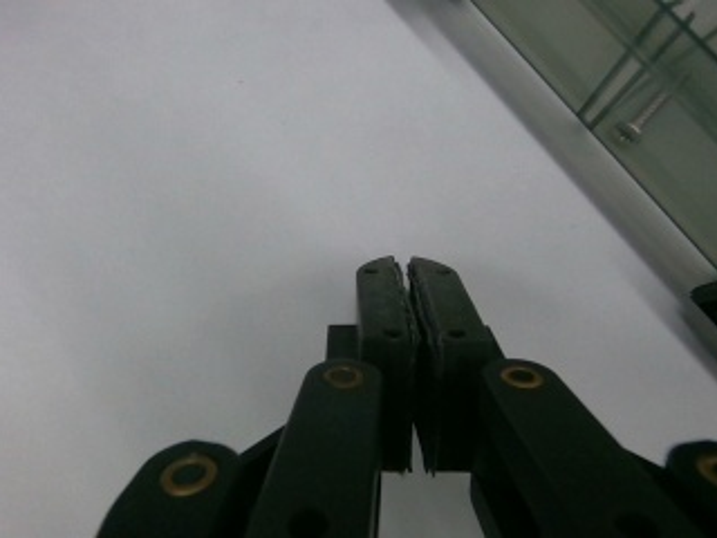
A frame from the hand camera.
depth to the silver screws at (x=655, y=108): 3.7 inches
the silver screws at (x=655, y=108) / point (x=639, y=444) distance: 2.8 inches
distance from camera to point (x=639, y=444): 4.2 inches
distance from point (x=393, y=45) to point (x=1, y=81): 4.2 inches
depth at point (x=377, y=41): 5.0 inches
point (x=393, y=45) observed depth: 5.0 inches
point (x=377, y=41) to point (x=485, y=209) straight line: 2.1 inches
